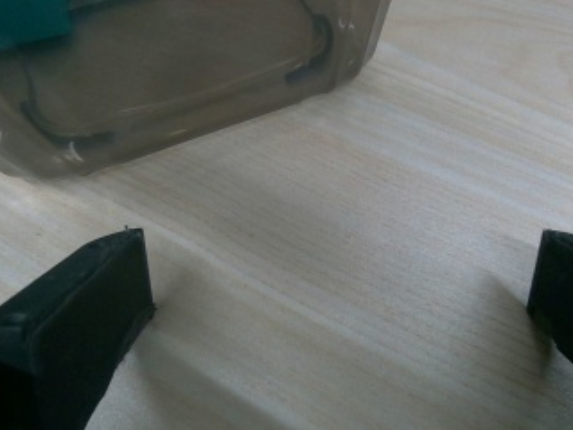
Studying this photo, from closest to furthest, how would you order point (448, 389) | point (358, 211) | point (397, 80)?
point (448, 389)
point (358, 211)
point (397, 80)

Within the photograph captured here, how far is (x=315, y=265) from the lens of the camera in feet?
0.339

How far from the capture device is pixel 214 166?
119 mm

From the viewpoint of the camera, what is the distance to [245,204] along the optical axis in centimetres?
11.3

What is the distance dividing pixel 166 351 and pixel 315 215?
0.052 metres

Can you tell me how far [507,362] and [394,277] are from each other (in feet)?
0.107

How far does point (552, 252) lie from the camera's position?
75 mm

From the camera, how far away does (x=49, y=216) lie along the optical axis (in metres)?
0.114

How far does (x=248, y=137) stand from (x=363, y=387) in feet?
0.257

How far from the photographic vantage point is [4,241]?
111 millimetres

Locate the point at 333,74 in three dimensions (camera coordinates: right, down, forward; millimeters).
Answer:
(16, -47, 132)

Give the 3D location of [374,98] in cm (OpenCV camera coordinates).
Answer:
(2.9, -3.9, 12.8)

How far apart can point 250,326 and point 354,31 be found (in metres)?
0.108

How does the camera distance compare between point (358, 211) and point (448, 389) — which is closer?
point (448, 389)

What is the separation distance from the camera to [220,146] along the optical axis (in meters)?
0.122

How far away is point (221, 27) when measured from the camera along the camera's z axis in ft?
0.472

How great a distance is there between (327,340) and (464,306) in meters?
0.036

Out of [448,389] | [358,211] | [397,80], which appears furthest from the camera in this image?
[397,80]

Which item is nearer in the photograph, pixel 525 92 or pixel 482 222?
pixel 482 222

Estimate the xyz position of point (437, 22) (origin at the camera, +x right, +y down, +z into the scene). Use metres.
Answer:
(0.057, -0.072, 0.144)

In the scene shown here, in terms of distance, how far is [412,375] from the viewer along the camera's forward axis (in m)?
0.090

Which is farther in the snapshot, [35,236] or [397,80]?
[397,80]

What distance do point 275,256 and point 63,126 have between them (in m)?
0.080
